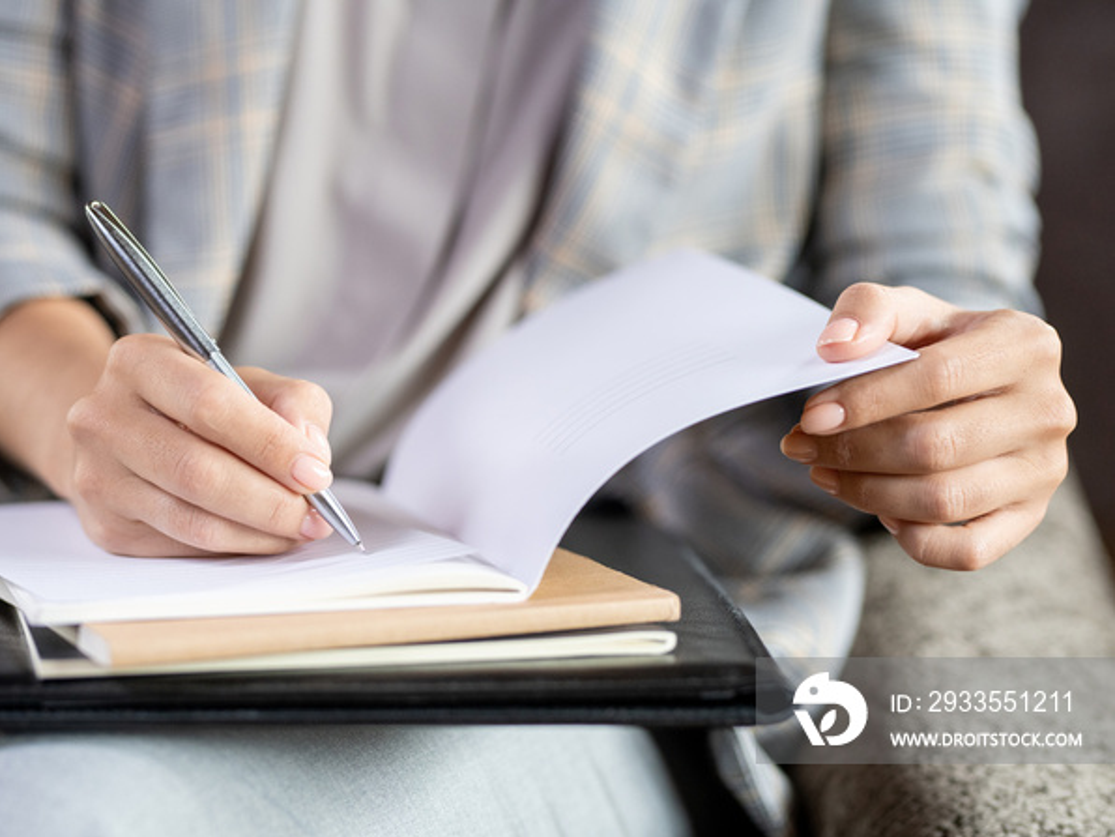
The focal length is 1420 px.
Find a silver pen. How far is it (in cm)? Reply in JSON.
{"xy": [189, 328], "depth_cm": 42.3}
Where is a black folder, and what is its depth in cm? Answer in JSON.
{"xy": [489, 691], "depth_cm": 35.8}
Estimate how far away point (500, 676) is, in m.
0.361
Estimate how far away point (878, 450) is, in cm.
43.5
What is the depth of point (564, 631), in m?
0.383
